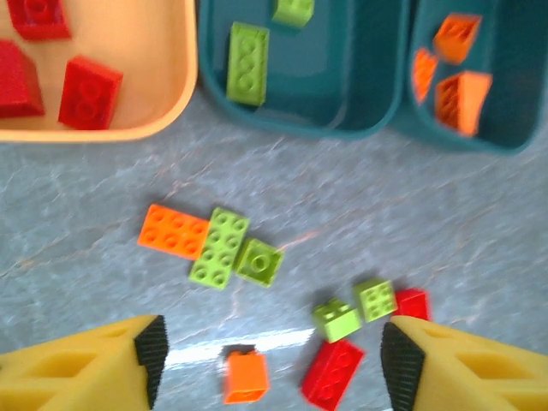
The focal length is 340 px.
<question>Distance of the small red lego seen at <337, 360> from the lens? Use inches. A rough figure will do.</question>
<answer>Estimated at 12 in.</answer>
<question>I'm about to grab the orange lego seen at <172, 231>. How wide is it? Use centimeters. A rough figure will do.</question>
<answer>I'd put it at 3 cm.</answer>
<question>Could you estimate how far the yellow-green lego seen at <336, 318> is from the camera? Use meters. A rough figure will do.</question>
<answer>Estimated at 0.30 m.</answer>
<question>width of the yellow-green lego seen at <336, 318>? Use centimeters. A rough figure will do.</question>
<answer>roughly 4 cm</answer>
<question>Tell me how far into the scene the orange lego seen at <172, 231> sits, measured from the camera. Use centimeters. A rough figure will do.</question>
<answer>26 cm.</answer>
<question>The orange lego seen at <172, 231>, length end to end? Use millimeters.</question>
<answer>48 mm, roughly.</answer>
